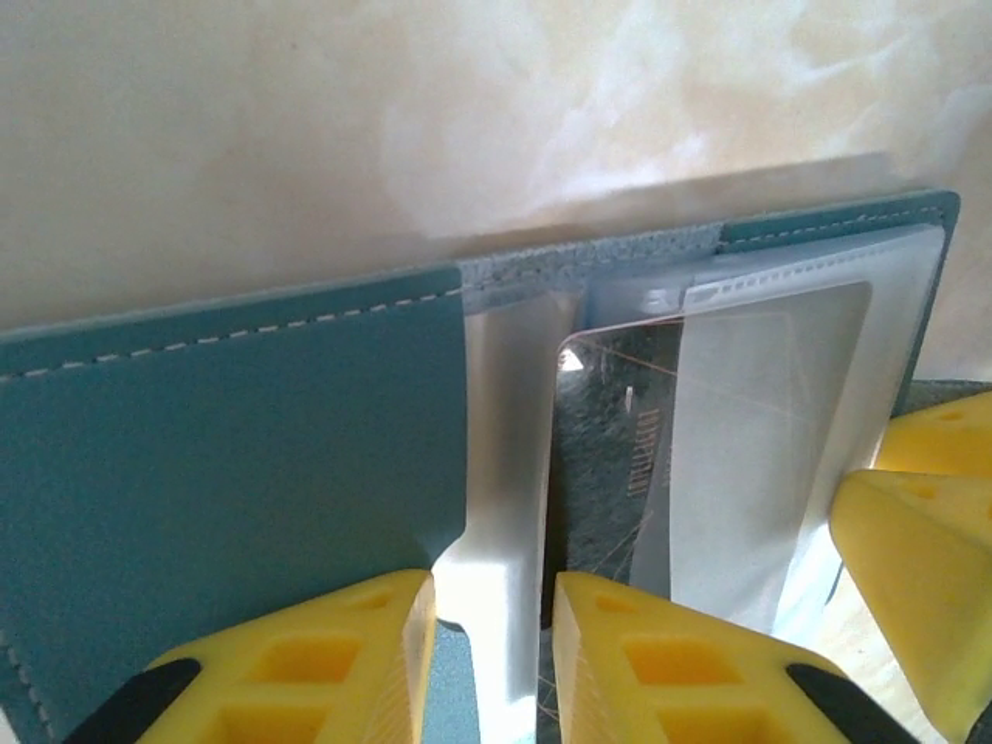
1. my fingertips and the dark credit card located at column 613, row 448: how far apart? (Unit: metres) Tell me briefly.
0.030 m, roughly.
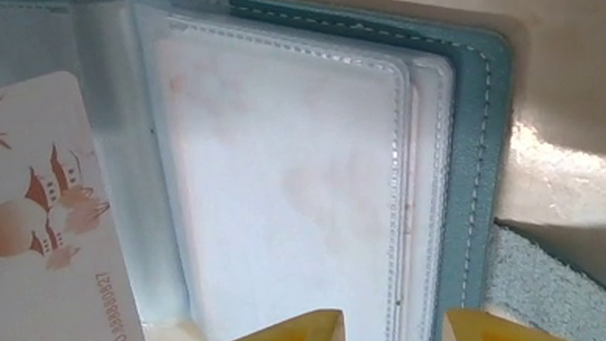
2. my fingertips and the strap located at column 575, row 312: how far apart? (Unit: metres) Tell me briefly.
0.046 m, roughly.
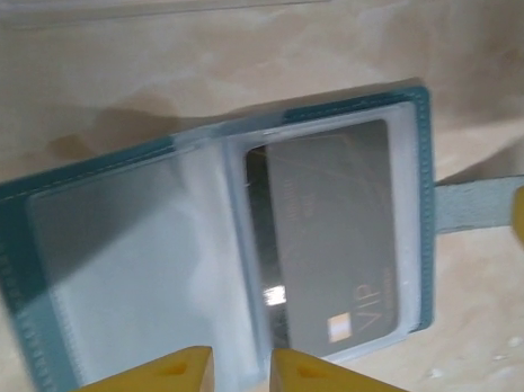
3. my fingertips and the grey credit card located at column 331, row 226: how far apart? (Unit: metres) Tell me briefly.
0.077 m, roughly.
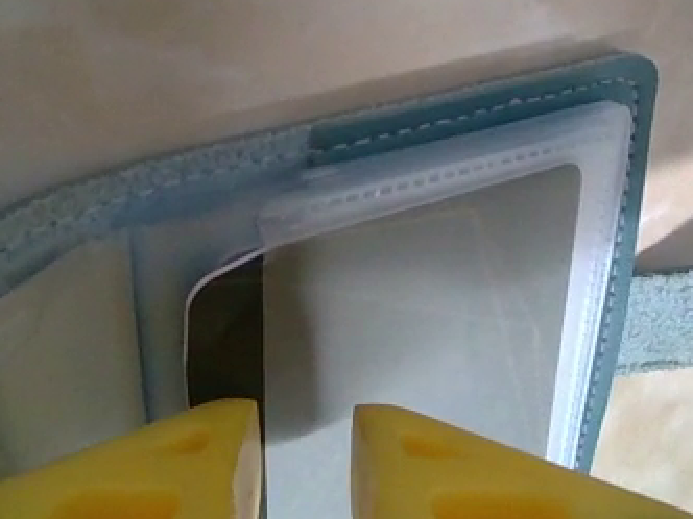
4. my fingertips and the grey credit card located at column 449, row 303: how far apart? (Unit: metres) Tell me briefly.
0.028 m, roughly.
